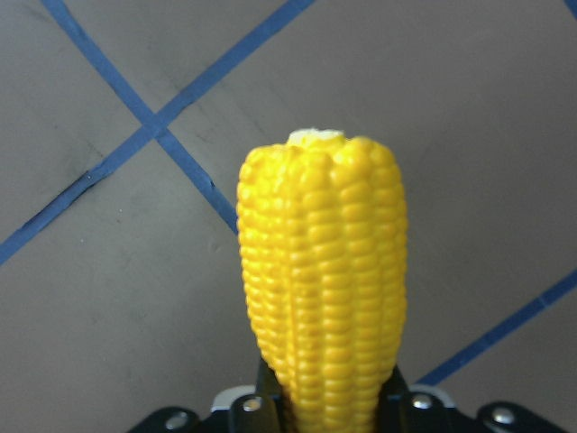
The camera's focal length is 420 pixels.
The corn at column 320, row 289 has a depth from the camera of 4.3 inches.
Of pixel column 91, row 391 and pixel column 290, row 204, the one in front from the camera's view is pixel column 290, row 204.
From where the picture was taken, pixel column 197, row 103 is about 10.0 inches away.
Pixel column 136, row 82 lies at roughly 10.0 inches from the camera.
